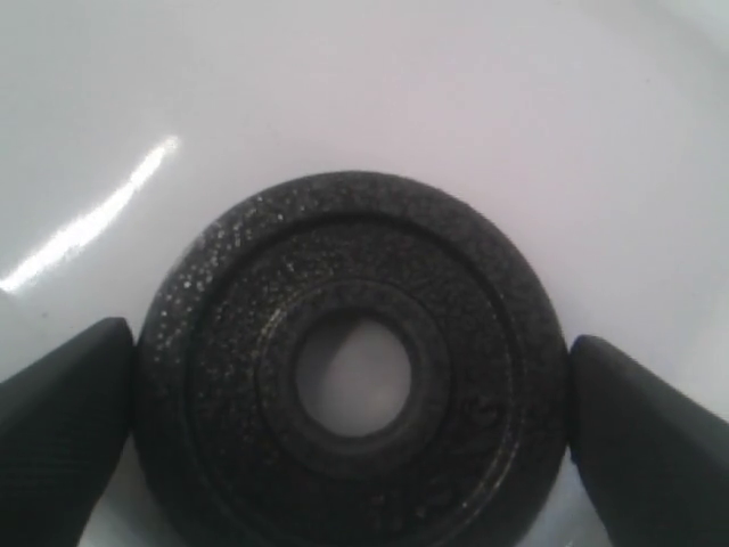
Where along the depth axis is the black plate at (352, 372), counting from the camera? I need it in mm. Estimated at 122 millimeters.
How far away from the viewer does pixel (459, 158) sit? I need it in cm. About 14.1 centimeters.
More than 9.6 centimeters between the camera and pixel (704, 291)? yep
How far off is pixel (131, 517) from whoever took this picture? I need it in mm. I'd say 115 millimeters.
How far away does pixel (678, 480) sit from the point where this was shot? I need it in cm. Looks like 8.0 centimeters.
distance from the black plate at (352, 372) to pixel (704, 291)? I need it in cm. 9.0 centimeters or so.
